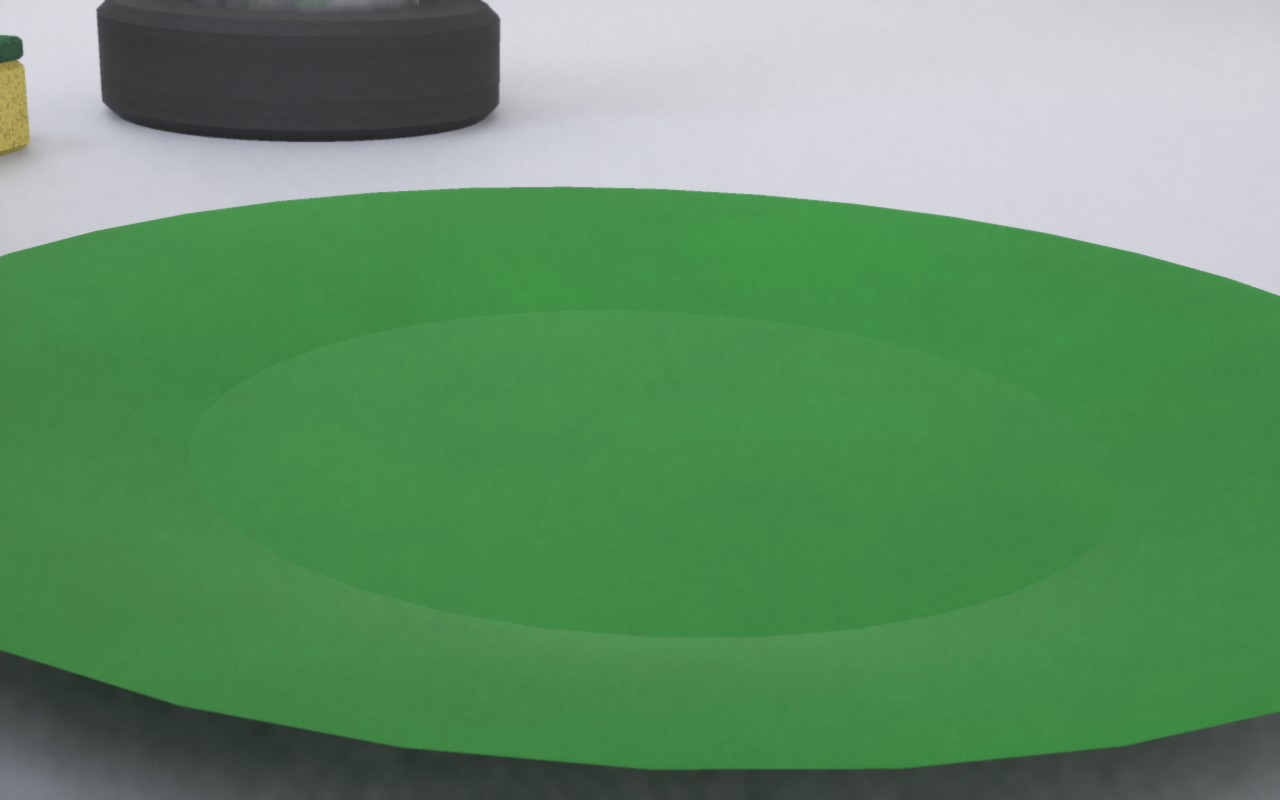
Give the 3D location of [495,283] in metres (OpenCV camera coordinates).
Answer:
(-0.028, -0.022, 0.324)

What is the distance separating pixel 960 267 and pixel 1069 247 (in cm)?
2.2

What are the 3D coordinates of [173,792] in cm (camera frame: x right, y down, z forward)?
(-4.5, 3.8, 16.5)

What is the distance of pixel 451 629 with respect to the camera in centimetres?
18.4

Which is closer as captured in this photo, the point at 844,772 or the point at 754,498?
the point at 844,772

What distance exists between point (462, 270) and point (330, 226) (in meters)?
0.03

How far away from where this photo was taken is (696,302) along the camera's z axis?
0.33 meters

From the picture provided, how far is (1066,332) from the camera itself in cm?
29.9

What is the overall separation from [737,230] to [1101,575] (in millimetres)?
156

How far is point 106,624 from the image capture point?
0.17 metres

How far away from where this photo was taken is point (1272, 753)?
7.12 inches

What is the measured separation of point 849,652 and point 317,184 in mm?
294

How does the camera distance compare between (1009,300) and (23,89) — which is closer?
(1009,300)

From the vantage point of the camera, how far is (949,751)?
0.14 meters

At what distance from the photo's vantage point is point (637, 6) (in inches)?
36.06

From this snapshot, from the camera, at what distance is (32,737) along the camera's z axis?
17.4 centimetres

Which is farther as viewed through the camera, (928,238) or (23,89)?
(23,89)
